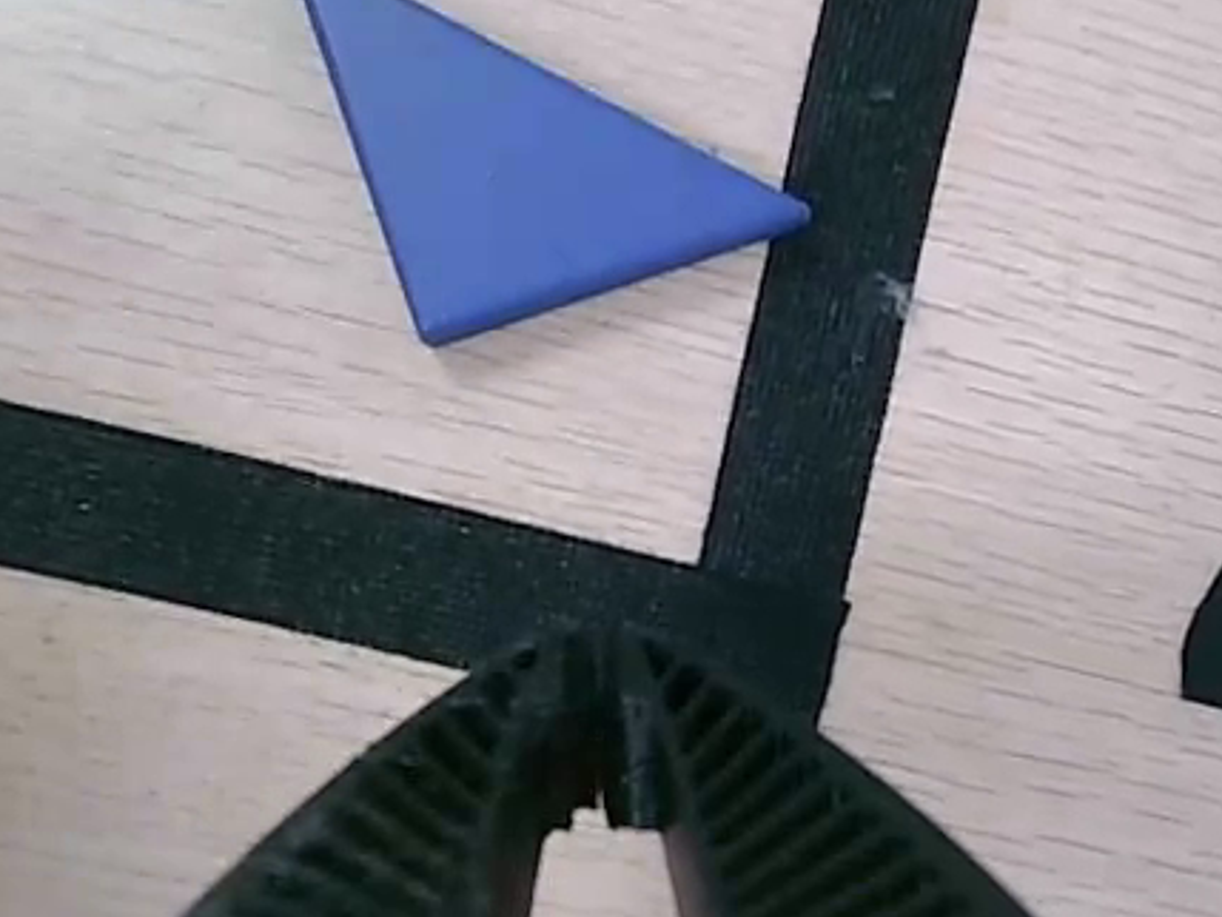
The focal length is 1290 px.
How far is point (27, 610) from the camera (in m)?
0.15
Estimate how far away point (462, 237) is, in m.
0.15
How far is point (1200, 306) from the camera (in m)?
0.16
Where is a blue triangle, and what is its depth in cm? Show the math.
Location: (519, 186)
Edges: (418, 333), (554, 72)
Size in the image = sqrt((554 - 418)^2 + (333 - 72)^2) = 294 px
Real size ≈ 3.3 cm
Distance from the camera = focal length * real size / size in the image = 1290 * 3.3 / 294 = 14.5 cm
